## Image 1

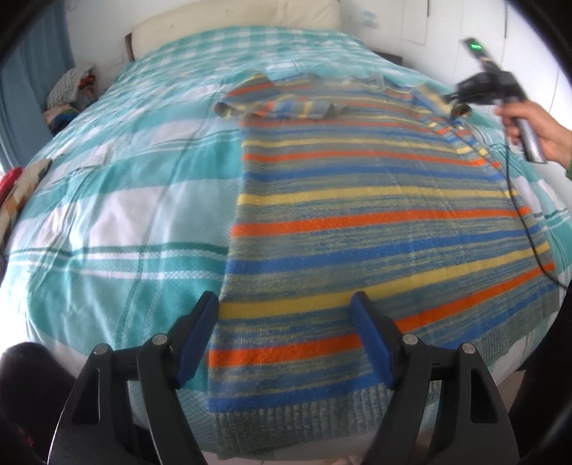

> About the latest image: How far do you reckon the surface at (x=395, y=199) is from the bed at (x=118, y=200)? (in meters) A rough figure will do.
0.26 meters
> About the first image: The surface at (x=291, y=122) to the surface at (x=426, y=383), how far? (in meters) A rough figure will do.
0.27 meters
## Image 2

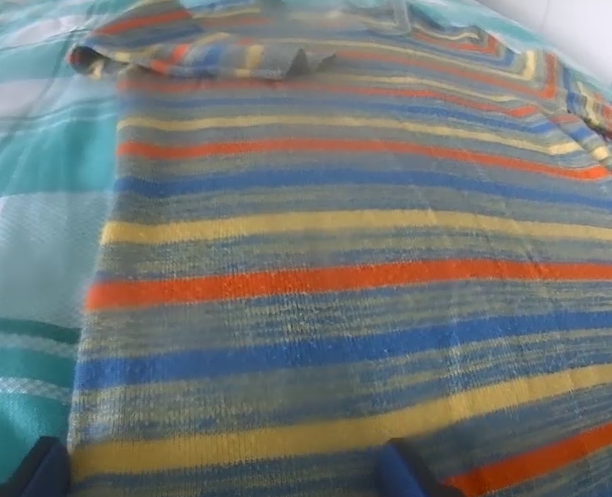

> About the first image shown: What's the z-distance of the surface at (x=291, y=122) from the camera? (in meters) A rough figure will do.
0.24 meters
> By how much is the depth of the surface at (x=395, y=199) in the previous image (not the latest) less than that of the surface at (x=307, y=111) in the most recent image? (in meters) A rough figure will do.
0.07 meters
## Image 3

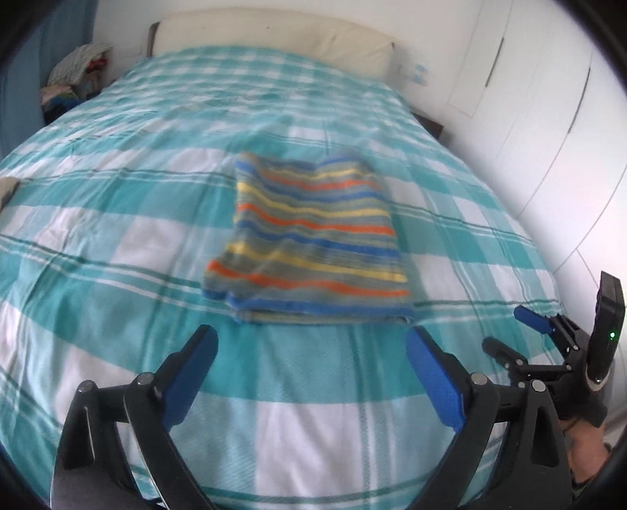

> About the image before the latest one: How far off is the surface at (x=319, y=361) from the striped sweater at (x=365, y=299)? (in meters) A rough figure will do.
0.03 meters
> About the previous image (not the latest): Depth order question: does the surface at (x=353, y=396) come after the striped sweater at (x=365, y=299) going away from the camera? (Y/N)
N
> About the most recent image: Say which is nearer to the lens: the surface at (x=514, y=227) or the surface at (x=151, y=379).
the surface at (x=151, y=379)
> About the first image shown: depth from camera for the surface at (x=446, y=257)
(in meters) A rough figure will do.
0.13 meters
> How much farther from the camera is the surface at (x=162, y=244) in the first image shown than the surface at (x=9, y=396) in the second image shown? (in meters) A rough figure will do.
0.05 meters
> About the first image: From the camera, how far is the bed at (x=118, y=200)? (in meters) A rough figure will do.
0.18 meters
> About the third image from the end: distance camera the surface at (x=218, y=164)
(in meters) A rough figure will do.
0.21 meters
